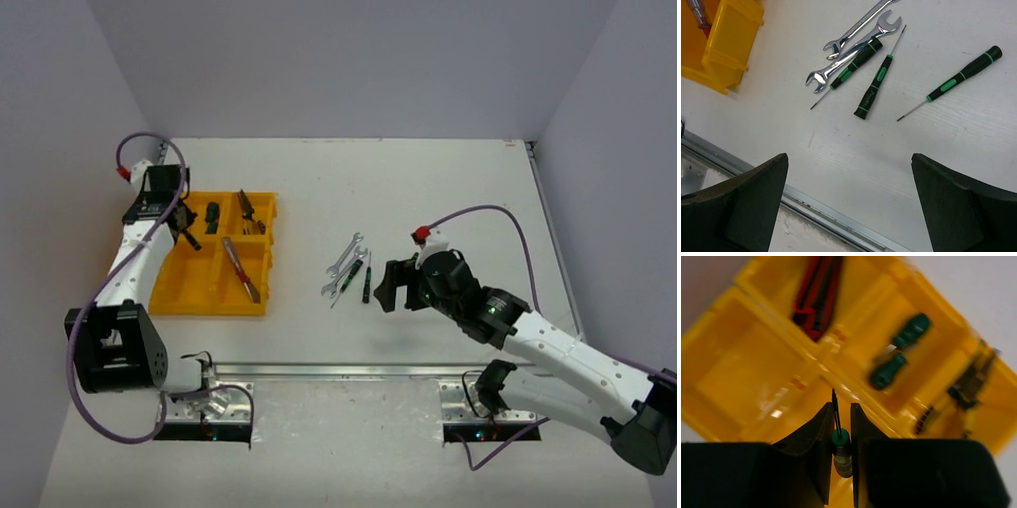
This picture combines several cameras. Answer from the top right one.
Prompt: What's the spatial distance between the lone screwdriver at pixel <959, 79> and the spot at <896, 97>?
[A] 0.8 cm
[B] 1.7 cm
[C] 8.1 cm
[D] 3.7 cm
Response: C

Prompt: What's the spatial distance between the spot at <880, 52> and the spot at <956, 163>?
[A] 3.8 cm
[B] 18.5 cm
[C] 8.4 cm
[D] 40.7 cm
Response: B

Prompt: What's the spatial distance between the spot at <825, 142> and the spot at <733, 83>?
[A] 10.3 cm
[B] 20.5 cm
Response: B

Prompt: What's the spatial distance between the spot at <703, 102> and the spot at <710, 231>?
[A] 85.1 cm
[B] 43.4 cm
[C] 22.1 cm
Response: B

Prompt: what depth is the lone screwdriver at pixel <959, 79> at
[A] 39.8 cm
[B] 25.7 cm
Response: B

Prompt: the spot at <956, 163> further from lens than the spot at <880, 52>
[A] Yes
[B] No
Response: B

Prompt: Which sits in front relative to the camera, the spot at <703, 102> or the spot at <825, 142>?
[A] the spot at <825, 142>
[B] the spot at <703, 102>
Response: A

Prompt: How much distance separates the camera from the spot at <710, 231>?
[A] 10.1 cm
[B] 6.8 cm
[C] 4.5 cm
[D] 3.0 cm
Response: B

